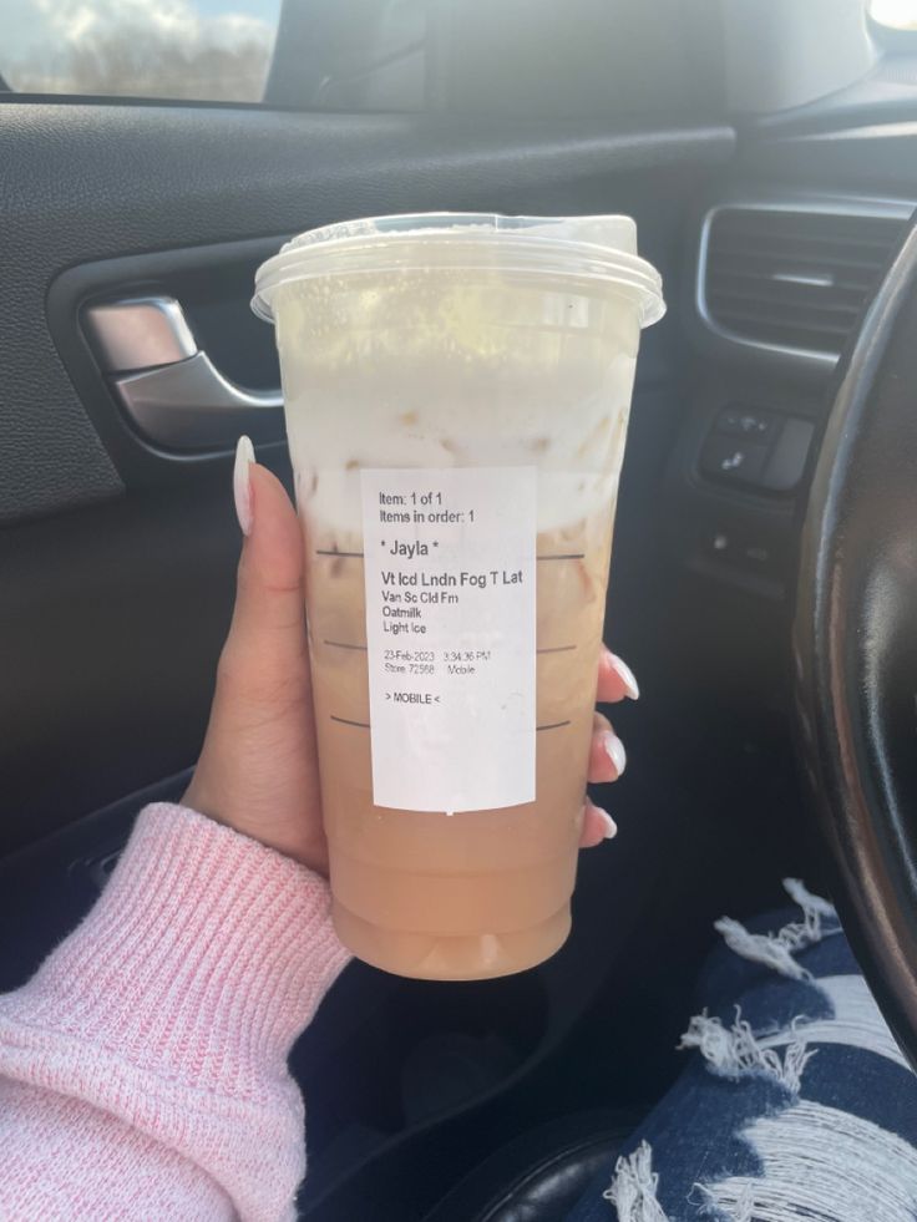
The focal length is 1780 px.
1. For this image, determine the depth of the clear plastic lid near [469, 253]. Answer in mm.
Somewhere near 434mm.
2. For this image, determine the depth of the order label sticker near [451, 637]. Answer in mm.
Somewhere near 448mm.
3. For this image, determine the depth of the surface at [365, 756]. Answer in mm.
Somewhere near 472mm.
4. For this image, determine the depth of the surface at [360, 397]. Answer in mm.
Somewhere near 445mm.
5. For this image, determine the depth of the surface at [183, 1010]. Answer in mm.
Somewhere near 520mm.
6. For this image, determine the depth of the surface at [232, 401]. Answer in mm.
Somewhere near 667mm.
